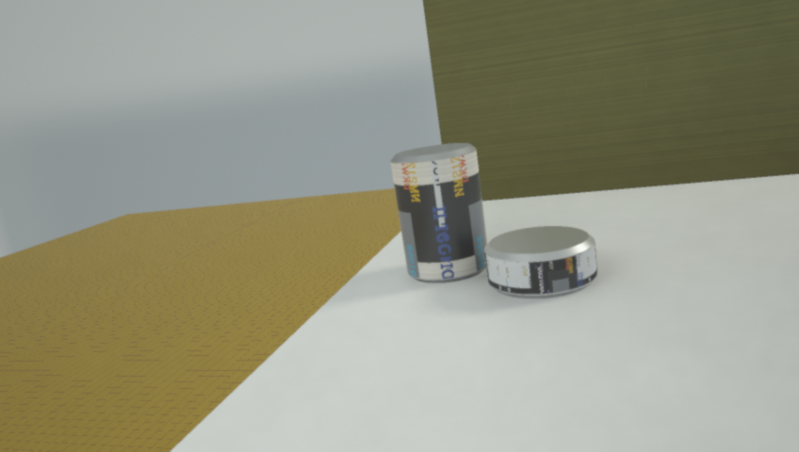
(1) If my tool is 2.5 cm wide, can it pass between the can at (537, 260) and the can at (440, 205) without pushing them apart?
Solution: No.
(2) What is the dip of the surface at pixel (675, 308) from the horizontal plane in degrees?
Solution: 0
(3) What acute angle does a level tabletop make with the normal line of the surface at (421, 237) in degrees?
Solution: 0
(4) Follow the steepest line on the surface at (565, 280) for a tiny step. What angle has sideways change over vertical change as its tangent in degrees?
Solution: 0
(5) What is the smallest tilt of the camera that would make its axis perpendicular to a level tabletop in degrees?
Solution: 77
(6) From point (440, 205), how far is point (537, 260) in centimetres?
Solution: 9.7
